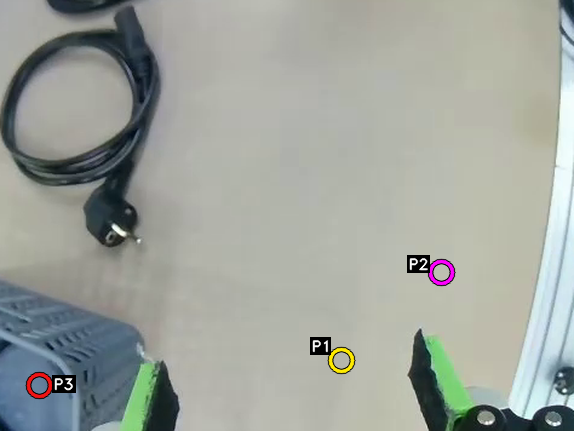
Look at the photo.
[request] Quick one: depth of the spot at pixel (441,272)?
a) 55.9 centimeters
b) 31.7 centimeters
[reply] b)
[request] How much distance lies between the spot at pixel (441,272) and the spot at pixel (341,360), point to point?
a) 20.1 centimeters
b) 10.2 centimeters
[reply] b)
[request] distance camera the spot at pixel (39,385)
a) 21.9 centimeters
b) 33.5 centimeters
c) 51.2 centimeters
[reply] b)
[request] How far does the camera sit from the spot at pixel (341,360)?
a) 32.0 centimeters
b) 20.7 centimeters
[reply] a)
